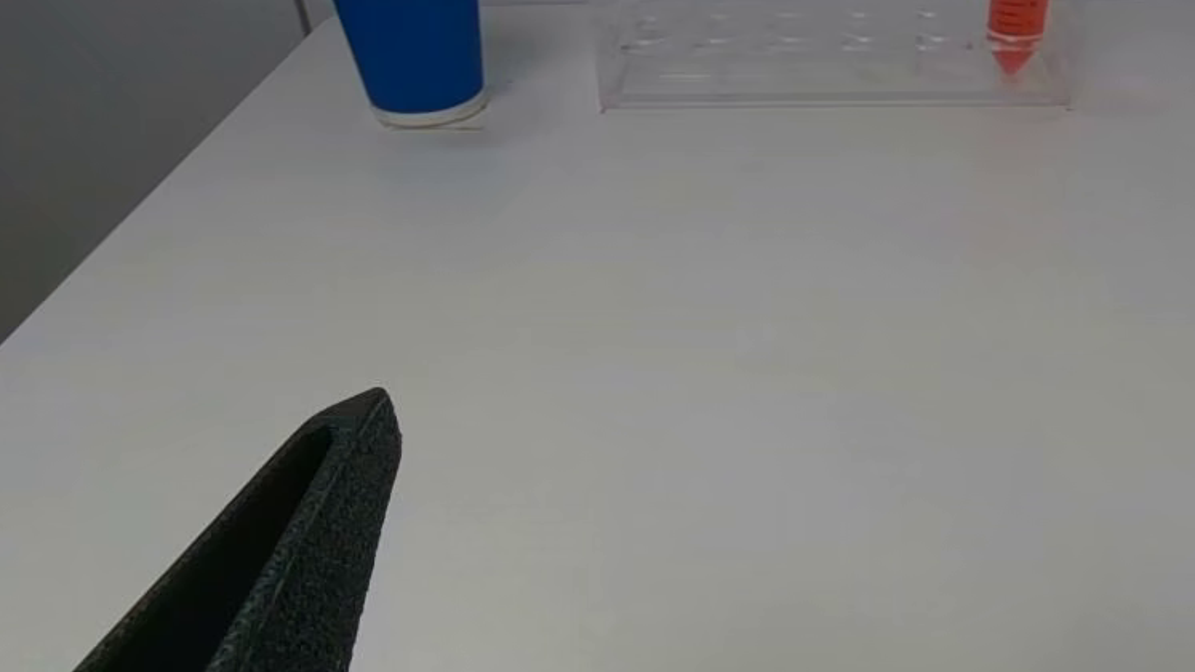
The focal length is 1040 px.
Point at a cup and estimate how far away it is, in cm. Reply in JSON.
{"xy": [405, 12], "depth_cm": 48.3}
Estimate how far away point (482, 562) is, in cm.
29.0
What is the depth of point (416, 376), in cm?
35.8
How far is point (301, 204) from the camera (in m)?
0.460
